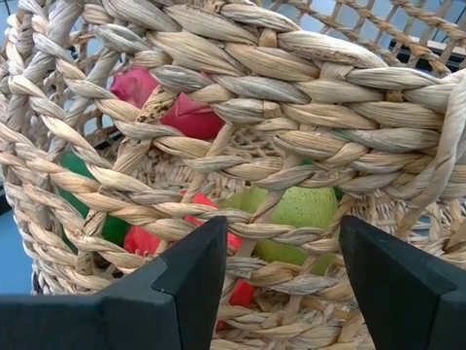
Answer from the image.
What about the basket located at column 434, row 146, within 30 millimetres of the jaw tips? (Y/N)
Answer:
N
